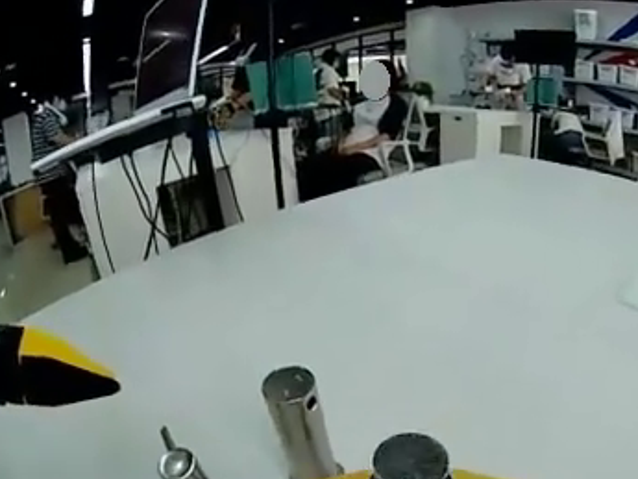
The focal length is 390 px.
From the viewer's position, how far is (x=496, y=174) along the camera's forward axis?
2.308 feet

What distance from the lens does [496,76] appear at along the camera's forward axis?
405.7 cm

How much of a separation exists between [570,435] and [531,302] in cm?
13.8

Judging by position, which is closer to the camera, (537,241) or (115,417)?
(115,417)

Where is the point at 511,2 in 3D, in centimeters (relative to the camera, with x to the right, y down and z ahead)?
(255.9, -363.3, 451.0)

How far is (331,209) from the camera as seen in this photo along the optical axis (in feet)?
1.795

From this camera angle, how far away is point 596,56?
3900mm

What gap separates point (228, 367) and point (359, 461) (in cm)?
11.7

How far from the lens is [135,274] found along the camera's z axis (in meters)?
0.423

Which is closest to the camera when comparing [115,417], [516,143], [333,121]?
[115,417]

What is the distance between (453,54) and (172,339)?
20.435 ft

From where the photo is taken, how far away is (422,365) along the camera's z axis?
0.223 meters

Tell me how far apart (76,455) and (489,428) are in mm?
240

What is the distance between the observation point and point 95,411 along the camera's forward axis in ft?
0.704

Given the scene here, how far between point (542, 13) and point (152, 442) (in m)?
6.140

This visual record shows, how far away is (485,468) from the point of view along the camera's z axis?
14.6 centimetres

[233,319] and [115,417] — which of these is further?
[233,319]

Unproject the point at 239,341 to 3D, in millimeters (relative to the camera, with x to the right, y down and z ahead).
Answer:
(-59, 71, 274)

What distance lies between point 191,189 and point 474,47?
15.743ft

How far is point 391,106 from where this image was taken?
246.4 cm

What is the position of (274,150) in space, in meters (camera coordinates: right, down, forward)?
(-0.215, -0.418, 1.810)

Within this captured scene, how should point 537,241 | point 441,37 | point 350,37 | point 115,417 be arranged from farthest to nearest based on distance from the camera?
point 350,37 > point 441,37 > point 537,241 > point 115,417
